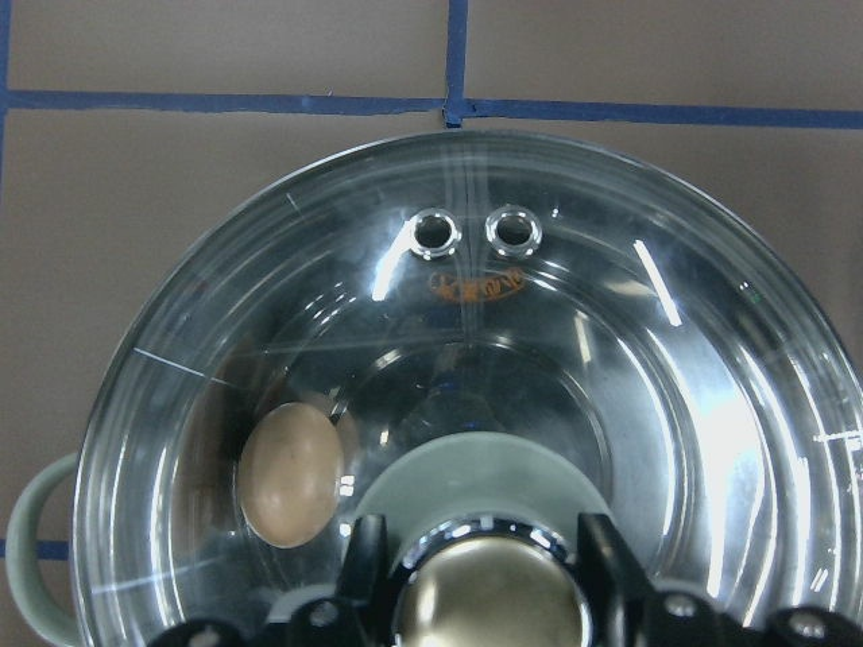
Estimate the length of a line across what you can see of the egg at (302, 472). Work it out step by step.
Actual size ≈ 4.0 cm
Edge pixels: (242, 454), (341, 485)
Size in the image = √((341 - 242)² + (485 - 454)²) = 104 px
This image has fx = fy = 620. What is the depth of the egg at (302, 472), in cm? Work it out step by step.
Depth = focal length · actual size / size in the image = 620 · 4.0 / 104 = 23.8 cm
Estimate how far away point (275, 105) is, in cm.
32.7
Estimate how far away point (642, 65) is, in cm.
32.7
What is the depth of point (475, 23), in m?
0.328
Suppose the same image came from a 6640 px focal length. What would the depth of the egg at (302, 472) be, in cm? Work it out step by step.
Depth = focal length · actual size / size in the image = 6640 · 4.0 / 104 = 255.4 cm
